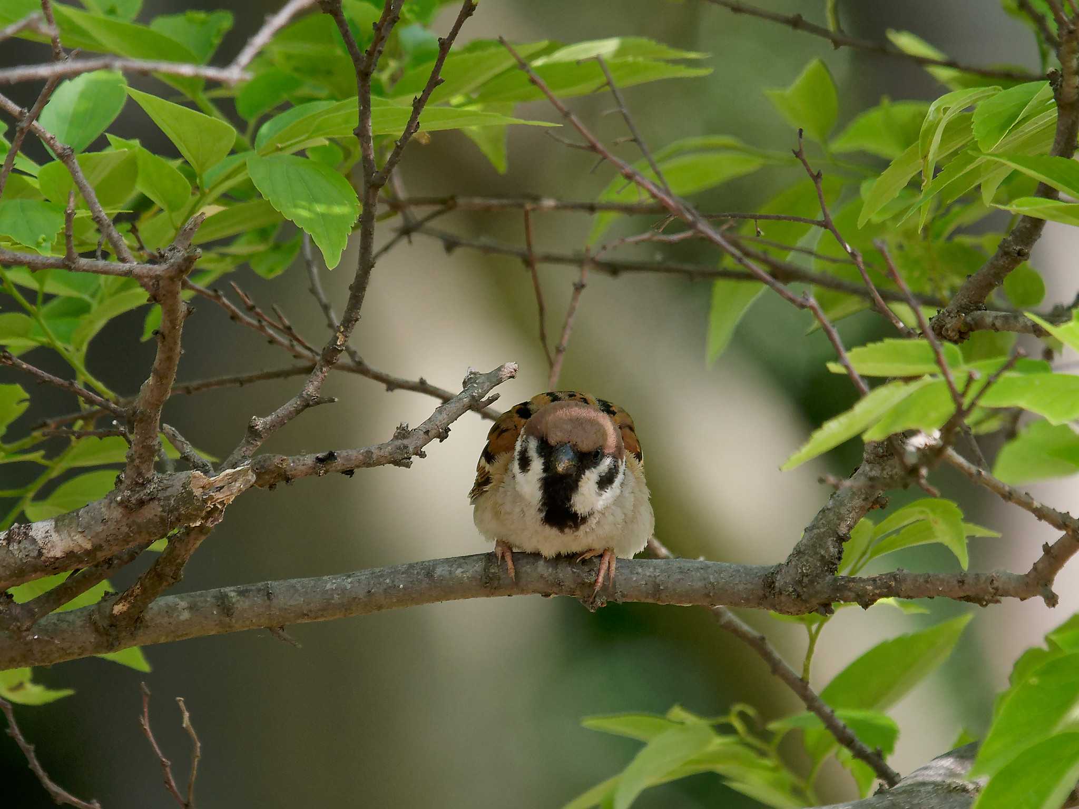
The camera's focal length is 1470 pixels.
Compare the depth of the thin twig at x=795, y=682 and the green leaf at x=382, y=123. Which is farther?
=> the thin twig
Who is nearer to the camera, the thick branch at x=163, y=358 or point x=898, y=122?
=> the thick branch at x=163, y=358
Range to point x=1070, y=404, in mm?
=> 382 mm
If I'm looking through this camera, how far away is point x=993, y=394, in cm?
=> 38.3 cm
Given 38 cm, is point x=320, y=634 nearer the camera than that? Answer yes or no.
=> no
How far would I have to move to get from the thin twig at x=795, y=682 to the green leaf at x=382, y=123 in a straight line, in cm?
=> 28.1 cm
